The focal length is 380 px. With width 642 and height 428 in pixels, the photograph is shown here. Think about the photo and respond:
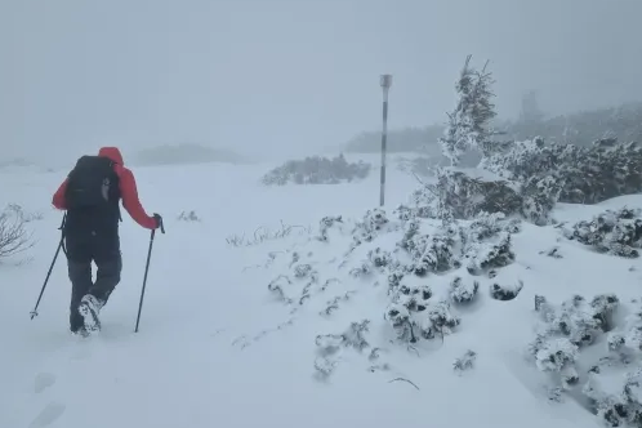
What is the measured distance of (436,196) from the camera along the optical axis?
21.9ft

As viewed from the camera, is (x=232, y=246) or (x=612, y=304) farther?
(x=232, y=246)

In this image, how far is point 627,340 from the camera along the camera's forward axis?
243 cm

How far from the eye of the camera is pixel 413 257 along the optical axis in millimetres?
4197

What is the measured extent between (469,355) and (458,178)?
3.67m

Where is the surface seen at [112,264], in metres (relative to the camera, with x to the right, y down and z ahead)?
(-2.29, 0.56, 4.26)

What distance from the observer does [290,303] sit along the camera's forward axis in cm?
466

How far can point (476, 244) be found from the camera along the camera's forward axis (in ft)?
12.9

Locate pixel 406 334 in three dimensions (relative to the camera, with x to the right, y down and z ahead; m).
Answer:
(0.74, 1.03, 3.29)

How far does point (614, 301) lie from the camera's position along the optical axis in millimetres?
2738

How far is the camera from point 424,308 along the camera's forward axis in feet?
10.9

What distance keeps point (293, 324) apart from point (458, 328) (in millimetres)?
1718

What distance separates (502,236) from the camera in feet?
12.5

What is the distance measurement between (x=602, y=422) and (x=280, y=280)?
3.62 metres

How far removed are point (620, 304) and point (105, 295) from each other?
4801mm

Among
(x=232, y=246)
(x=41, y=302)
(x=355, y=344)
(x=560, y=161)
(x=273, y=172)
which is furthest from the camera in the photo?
(x=273, y=172)

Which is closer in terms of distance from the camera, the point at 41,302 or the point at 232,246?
the point at 41,302

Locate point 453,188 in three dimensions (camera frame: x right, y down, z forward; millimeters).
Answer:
(2122, -405, 6081)

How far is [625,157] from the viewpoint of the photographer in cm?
593

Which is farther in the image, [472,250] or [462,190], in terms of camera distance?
[462,190]

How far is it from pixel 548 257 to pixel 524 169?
329 centimetres

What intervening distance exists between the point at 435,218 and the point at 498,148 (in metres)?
2.65

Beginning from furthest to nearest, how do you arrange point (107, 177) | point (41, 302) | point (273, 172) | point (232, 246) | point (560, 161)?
point (273, 172) > point (232, 246) > point (560, 161) > point (41, 302) > point (107, 177)
